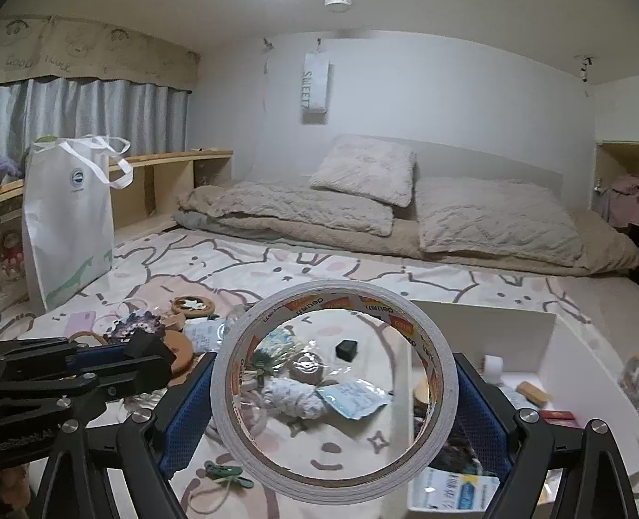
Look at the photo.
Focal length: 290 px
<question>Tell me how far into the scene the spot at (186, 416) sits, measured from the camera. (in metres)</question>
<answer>Approximately 0.071 metres.</answer>
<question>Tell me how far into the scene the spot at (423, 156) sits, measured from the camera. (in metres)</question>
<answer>Approximately 1.178 metres.</answer>
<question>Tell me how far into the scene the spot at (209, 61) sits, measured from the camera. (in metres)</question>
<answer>Approximately 1.240 metres.</answer>
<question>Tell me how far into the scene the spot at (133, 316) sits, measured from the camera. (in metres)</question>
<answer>Approximately 0.410 metres.</answer>
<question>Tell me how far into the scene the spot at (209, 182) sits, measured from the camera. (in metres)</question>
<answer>Approximately 1.448 metres.</answer>
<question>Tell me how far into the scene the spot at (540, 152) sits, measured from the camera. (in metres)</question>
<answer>Approximately 1.009 metres.</answer>
